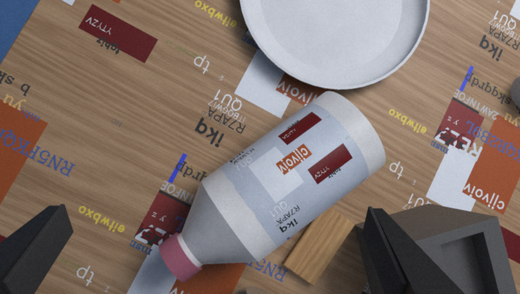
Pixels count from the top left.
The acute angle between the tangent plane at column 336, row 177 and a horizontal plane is 24 deg.
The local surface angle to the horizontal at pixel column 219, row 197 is 35 deg.
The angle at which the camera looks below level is 83 deg.
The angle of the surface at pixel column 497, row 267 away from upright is 90 deg.
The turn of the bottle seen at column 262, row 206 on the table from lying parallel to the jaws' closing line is 37 deg.
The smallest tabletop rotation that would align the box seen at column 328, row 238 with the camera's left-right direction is 54 deg.
